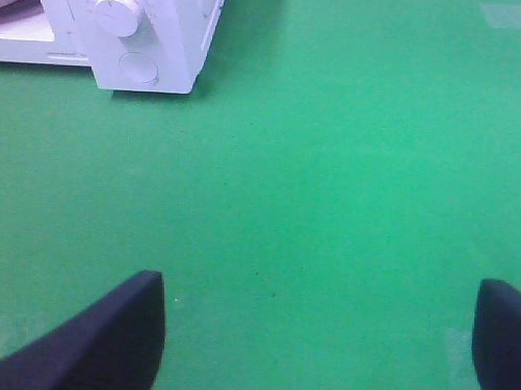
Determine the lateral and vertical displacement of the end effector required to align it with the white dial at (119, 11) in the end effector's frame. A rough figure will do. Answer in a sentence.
The planar move that aligns the end effector with the white dial at (119, 11) is 16 cm left and 4 cm up.
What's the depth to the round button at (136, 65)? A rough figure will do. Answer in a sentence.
In this image, the depth of the round button at (136, 65) is roughly 49 cm.
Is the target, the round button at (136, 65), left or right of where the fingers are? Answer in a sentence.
Measured against the claw, the round button at (136, 65) lies left.
